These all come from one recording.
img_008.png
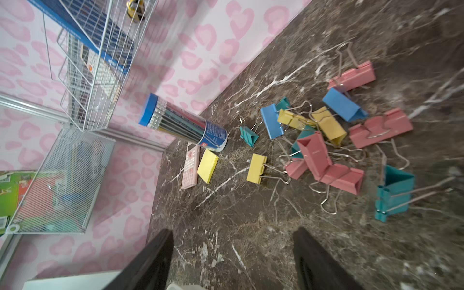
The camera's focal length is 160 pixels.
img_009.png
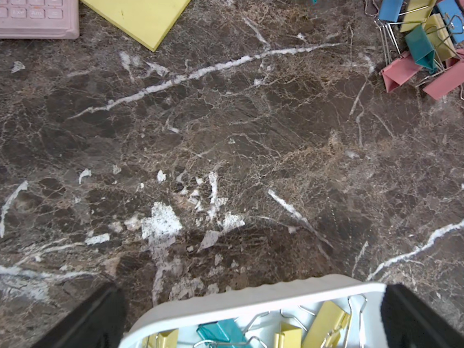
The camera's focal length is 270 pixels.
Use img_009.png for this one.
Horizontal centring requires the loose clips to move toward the left.
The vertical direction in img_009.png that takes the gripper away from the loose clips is down.
